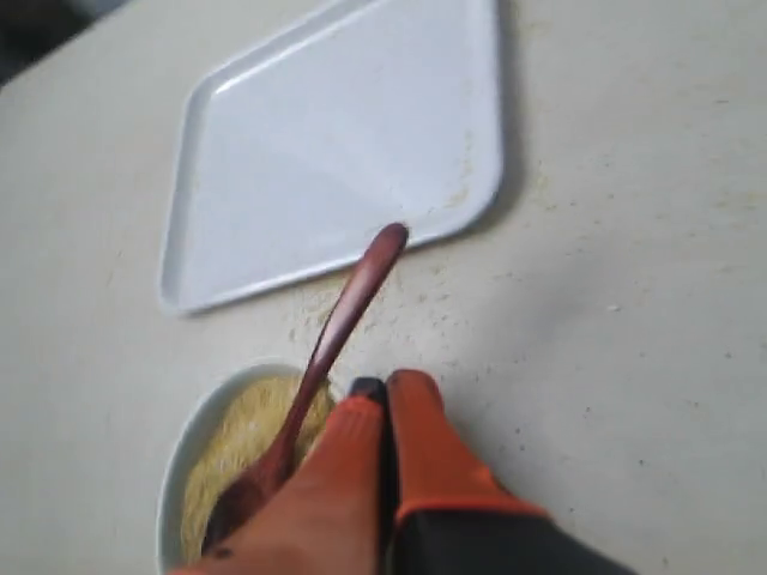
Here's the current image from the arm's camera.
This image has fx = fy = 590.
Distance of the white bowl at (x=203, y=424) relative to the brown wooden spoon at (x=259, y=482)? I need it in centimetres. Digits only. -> 4.6
